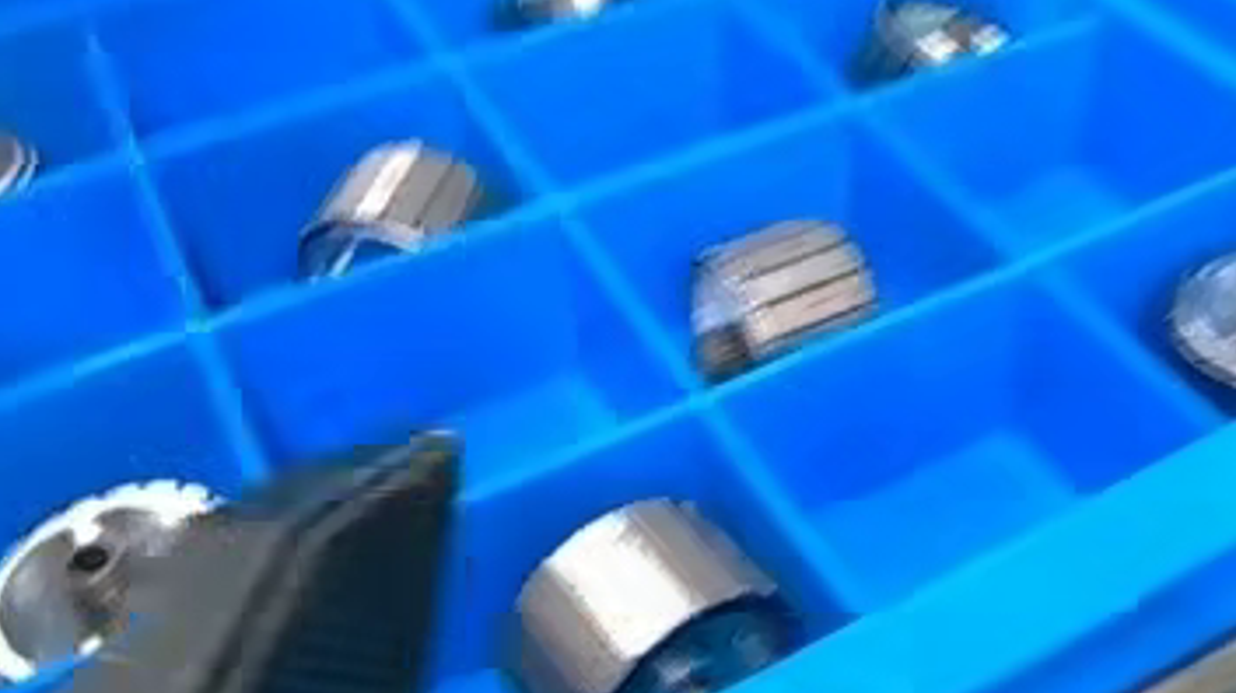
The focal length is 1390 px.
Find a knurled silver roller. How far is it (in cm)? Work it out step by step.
Pixel: (789, 281)
Edge pixels: (692, 322), (858, 256)
Size in the image = √((858 - 692)² + (322 - 256)²) = 179 px
Physical size ≈ 2.7 cm
Depth = focal length · physical size / size in the image = 1390 · 2.7 / 179 = 21.0 cm
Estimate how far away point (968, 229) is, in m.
0.21
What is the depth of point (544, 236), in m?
0.21
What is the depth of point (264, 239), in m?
0.23
